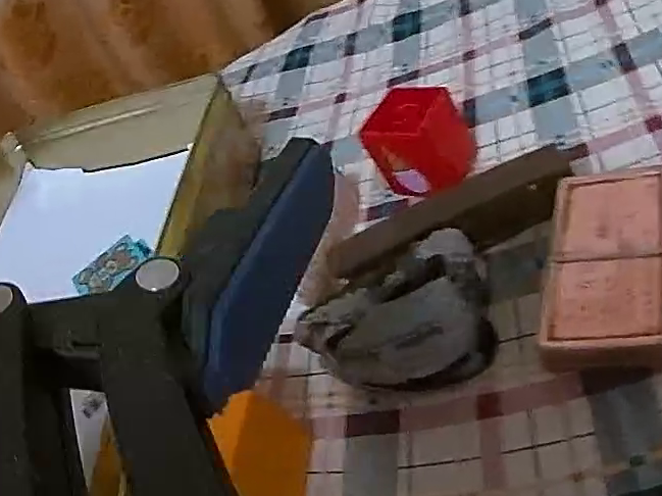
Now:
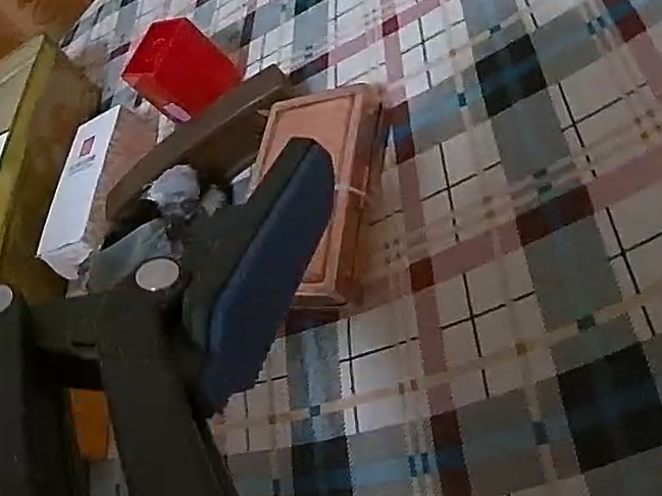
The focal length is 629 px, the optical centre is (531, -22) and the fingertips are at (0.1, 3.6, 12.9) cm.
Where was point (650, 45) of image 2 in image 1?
out of view
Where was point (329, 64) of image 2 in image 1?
[590, 153]
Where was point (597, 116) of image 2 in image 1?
out of view
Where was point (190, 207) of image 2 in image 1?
[474, 268]
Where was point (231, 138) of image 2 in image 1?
[500, 207]
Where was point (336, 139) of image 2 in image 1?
[650, 212]
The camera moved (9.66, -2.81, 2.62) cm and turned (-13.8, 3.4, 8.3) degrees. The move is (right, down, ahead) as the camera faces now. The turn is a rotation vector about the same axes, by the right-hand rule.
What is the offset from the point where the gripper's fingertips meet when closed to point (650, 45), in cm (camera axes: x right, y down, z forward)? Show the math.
In image 1: out of view, so can't triangulate
Depth ≈ 17.8 cm
Right of the camera = (x - centre x) · depth / focal length = (650 - 531) · 17.8 / 629 = 3.4 cm
Down from the camera = (y - centre y) · depth / focal length = (45 - (-22)) · 17.8 / 629 = 1.9 cm
From the fingertips = (right, down, depth) - fingertips = (3.4, 1.9, 17.8) - (0.1, 3.6, 12.9) = (3.3, -1.7, 4.9) cm
Between the fingers? no
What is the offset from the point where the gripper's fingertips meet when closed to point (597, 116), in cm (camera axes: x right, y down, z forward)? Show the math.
In image 1: out of view, so can't triangulate
Depth ≈ 17.0 cm
Right of the camera = (x - centre x) · depth / focal length = (597 - 531) · 17.0 / 629 = 1.8 cm
Down from the camera = (y - centre y) · depth / focal length = (116 - (-22)) · 17.0 / 629 = 3.7 cm
From the fingertips = (right, down, depth) - fingertips = (1.8, 3.7, 17.0) - (0.1, 3.6, 12.9) = (1.7, 0.1, 4.1) cm
Between the fingers? no
